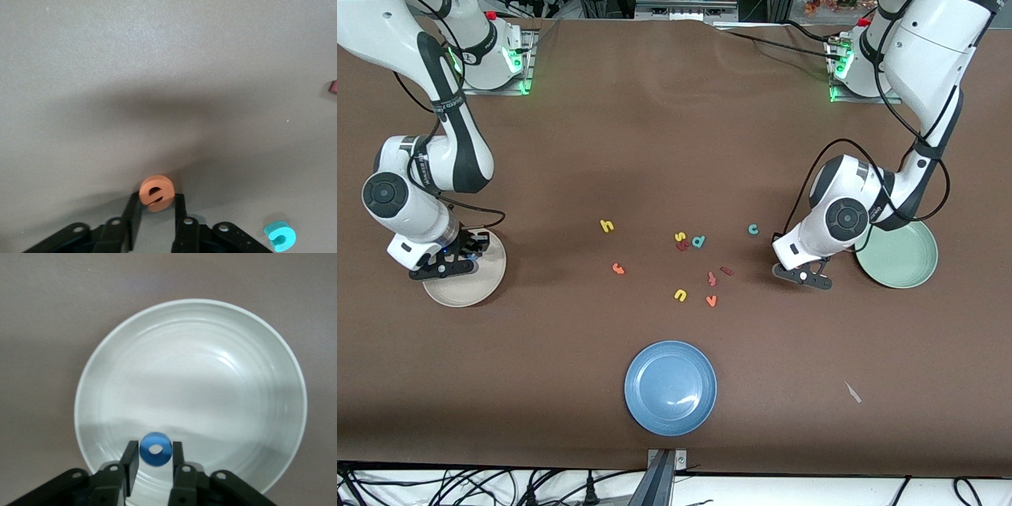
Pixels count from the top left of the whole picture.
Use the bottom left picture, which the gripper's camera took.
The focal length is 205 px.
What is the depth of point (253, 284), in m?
0.179
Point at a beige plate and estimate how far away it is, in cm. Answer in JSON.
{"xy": [211, 359], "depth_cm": 18.3}
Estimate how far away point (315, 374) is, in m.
0.197
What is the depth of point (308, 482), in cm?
21.7
